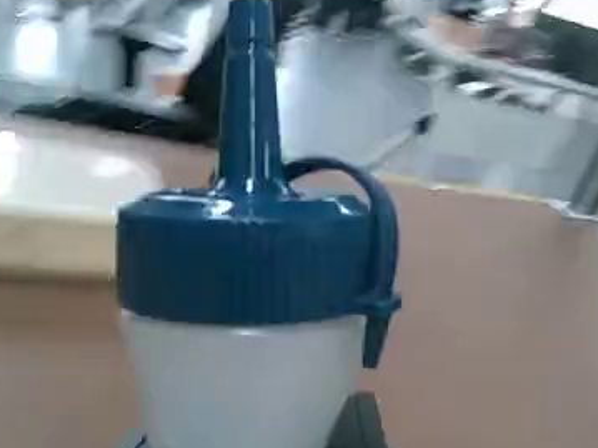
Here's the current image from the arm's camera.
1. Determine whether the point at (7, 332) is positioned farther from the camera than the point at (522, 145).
No
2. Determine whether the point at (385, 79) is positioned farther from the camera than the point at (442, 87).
Yes
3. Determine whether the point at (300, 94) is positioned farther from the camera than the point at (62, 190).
Yes
